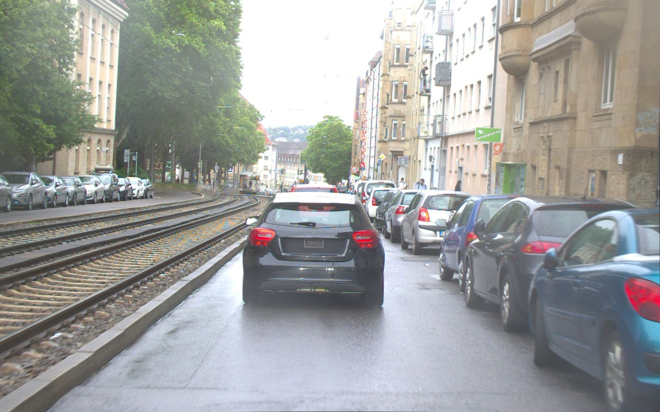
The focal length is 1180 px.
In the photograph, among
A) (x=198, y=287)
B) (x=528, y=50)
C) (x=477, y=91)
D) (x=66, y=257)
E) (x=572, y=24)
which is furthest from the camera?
(x=477, y=91)

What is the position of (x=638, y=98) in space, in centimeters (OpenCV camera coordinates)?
(674, -223, 2558)

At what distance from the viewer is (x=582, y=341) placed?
874 cm

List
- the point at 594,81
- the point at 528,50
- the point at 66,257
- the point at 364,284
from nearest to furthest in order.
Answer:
1. the point at 364,284
2. the point at 66,257
3. the point at 594,81
4. the point at 528,50

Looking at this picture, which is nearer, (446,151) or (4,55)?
(4,55)

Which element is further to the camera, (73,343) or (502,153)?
(502,153)

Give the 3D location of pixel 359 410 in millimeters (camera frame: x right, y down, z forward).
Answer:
(216, 1426, 8106)

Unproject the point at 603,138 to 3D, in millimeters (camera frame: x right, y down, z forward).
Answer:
(6696, -1523, 28598)

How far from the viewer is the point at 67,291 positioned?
53.1ft

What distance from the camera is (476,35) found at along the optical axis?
2219 inches

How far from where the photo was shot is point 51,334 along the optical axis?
11.1m

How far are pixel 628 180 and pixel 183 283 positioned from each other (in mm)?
12482

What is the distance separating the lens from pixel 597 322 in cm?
815

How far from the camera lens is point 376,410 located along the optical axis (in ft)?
26.7

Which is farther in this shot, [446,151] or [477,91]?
[446,151]

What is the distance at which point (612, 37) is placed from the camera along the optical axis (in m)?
27.4

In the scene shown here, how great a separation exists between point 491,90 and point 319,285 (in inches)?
1514

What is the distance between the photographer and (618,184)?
1047 inches

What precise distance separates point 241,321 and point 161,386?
14.1 ft

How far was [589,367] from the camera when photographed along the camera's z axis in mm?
8561

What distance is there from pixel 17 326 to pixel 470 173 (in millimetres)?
45511

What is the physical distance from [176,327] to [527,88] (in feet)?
98.1

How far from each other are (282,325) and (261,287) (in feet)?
3.70
